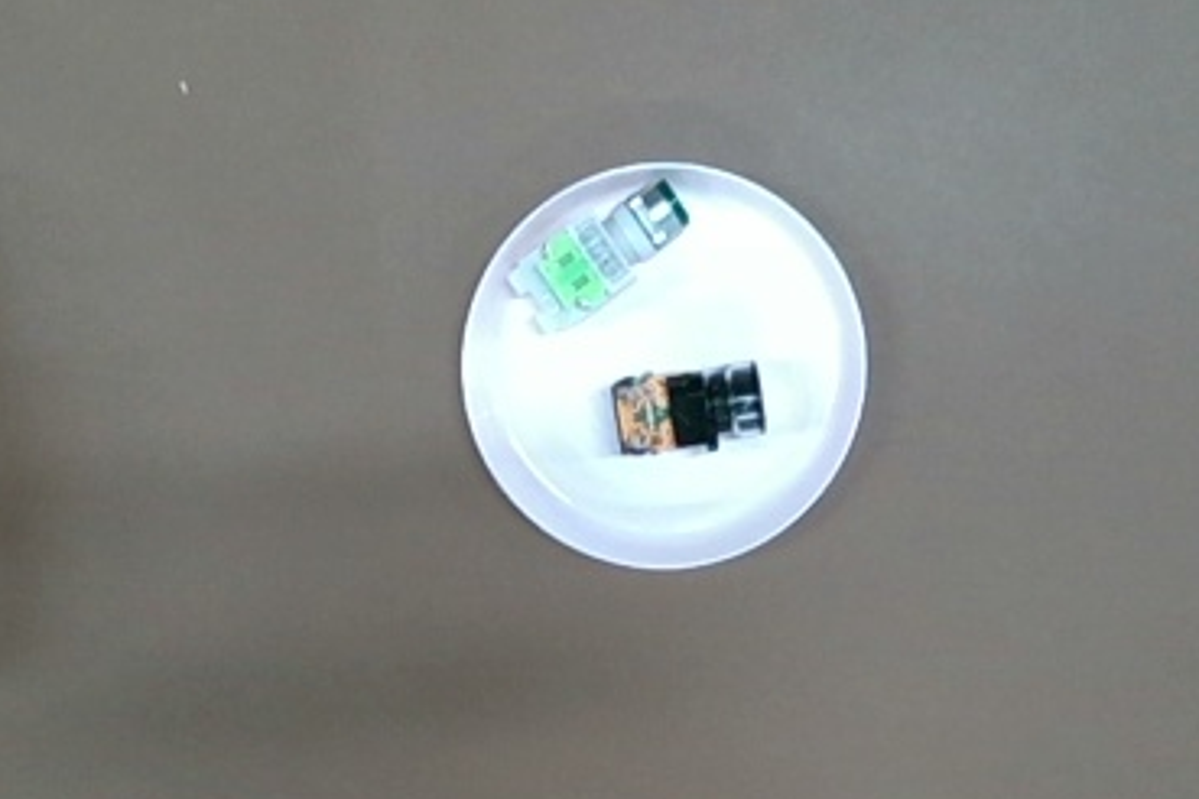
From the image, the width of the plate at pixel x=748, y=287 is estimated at 18.5 cm.
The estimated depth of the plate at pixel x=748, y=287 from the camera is 57.9 cm.
